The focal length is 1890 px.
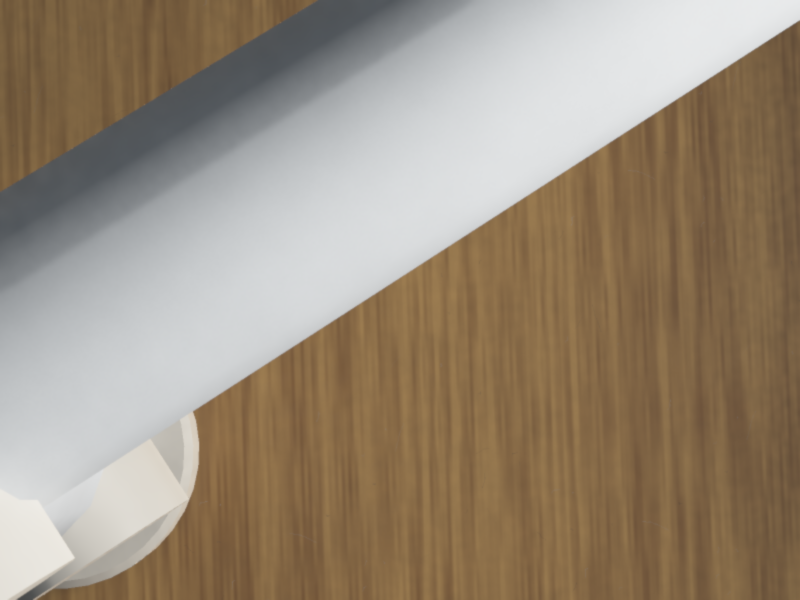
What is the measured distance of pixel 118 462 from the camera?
32.59 inches

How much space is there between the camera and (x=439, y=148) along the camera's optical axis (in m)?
0.50

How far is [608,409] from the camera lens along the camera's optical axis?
3.168 ft

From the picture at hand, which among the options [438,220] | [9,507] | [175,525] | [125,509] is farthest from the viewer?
[175,525]

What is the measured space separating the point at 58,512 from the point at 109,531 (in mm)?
98

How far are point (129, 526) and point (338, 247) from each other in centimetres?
35.7

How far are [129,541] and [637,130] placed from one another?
1.085ft

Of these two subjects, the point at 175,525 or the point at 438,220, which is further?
the point at 175,525

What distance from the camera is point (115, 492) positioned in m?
0.82

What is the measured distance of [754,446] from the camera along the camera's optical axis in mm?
965

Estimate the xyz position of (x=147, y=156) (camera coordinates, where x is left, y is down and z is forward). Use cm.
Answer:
(6.5, -3.7, 48.7)

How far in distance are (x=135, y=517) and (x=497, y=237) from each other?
0.26 meters

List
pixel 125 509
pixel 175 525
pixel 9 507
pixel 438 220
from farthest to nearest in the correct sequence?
pixel 175 525, pixel 125 509, pixel 438 220, pixel 9 507

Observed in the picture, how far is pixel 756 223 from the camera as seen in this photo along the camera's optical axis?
970 millimetres

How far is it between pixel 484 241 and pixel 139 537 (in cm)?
22.9

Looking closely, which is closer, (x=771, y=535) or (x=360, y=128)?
(x=360, y=128)

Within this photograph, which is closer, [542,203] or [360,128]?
[360,128]

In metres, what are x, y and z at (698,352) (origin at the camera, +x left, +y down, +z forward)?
(-0.153, 0.027, 0.967)

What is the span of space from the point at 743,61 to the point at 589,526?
25.2cm

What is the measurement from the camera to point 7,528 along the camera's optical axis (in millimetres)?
471

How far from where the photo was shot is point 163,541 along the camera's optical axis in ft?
3.16

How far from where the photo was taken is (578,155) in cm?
53.1

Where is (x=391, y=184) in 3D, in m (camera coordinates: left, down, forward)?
(0.002, -0.030, 0.494)
